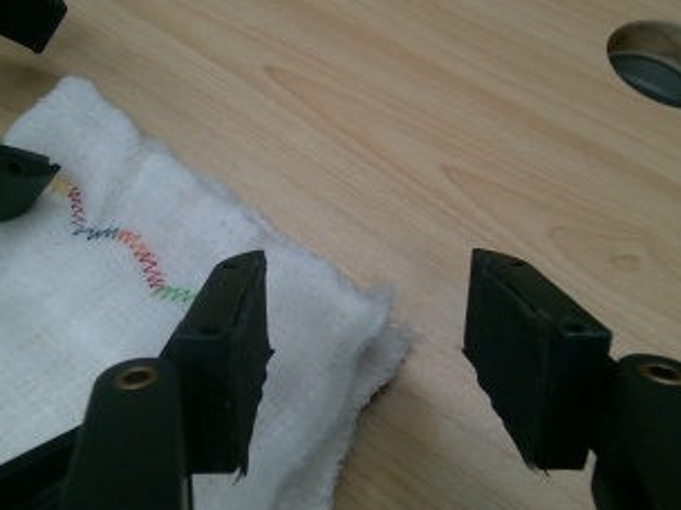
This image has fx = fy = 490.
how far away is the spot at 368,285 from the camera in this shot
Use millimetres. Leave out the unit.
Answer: 141
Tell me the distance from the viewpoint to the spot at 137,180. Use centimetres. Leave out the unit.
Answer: 13.1
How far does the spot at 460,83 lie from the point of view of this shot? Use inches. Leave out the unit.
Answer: 7.1
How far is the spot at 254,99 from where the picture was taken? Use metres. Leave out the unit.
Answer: 0.171
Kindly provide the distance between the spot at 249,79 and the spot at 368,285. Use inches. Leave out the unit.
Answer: 3.6
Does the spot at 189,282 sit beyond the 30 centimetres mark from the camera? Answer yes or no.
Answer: No
